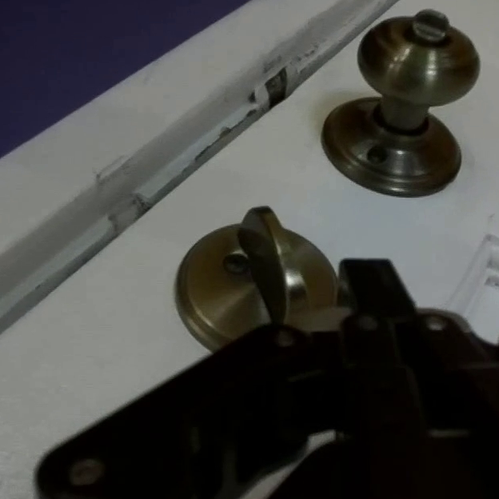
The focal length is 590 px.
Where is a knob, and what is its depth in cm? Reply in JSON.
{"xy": [389, 143], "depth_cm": 27.3}
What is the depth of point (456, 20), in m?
0.383
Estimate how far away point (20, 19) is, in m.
0.323
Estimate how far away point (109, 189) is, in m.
0.235
